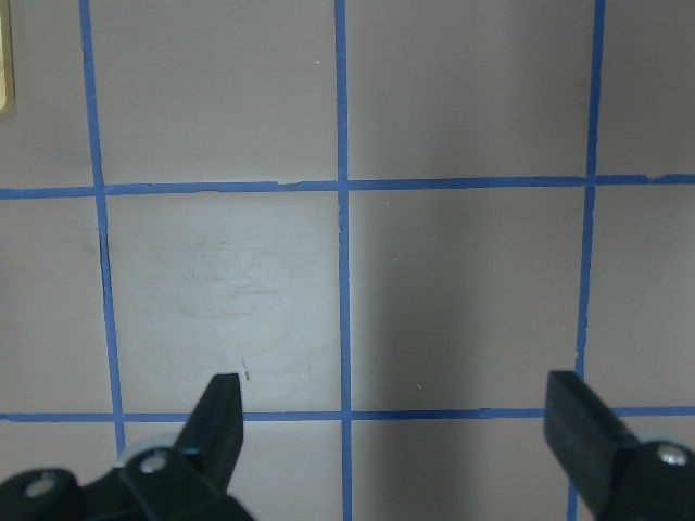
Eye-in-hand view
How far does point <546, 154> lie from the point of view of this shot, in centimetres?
48.7 cm or so.
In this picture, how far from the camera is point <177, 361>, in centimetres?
Point <177, 361> sits about 52.7 cm away.
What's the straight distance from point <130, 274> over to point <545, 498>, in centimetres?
They're about 49.6 cm apart.
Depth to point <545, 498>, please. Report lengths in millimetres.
Roughly 544 mm.
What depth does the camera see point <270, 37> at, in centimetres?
About 47.6 cm.
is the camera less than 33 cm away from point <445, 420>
no
